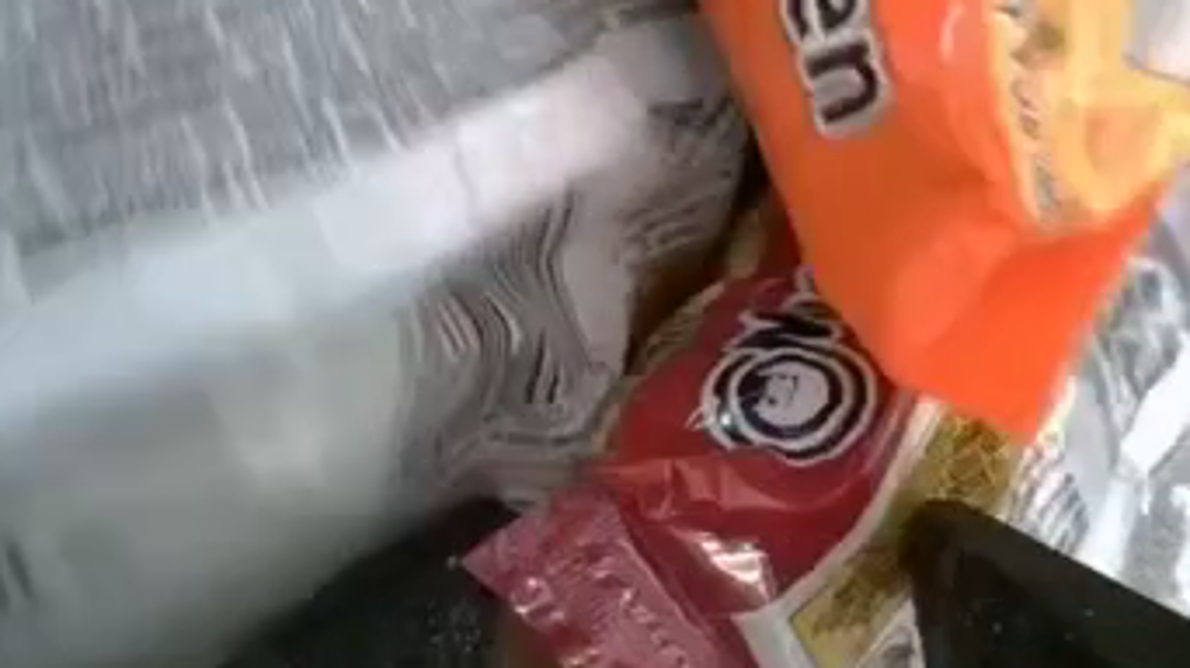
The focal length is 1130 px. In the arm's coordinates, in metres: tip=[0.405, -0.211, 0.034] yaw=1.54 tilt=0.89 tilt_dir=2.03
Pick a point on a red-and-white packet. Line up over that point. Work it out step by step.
Red-and-white packet: pixel (676, 527)
Spot straight below the gripper: (705, 541)
Offset right in the image ≈ -0.015 m
Offset up in the image ≈ 0.004 m
Image right, in the arm's axes = (cos(yaw), sin(yaw)) = (cos(1.54), sin(1.54)) = (0.031, 1.000)
Image up, in the arm's axes = (-sin(yaw), cos(yaw)) = (-1.000, 0.031)
Move = offset right * image right + offset up * image up = -0.015 * (0.031, 1.000) + 0.004 * (-1.000, 0.031) = (-0.004, -0.015) m
Target = tip + move = (0.405, -0.211) + (-0.004, -0.015) = (0.401, -0.226) m
Length of the move = sqrt((-0.004)^2 + (-0.015)^2) = 0.016 m
Lined up already (within 0.02 m)? 0.016 < 0.02, so yes
